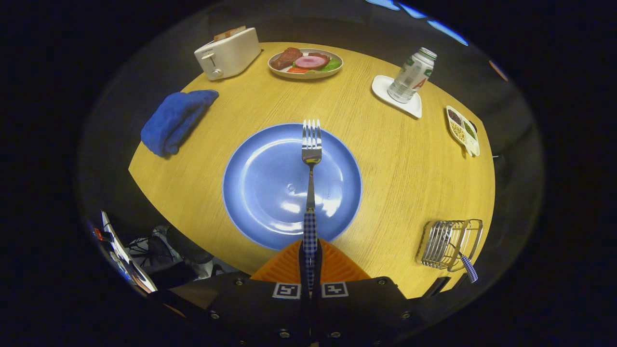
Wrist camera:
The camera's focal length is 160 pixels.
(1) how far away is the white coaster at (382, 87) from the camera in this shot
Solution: 0.324 metres
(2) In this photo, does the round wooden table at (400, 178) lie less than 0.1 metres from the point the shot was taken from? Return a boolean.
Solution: False
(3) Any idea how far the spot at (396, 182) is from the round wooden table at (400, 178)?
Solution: 0.014 metres
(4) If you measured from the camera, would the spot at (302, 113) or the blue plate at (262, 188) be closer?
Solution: The blue plate at (262, 188)
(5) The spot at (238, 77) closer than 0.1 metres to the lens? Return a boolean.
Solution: False
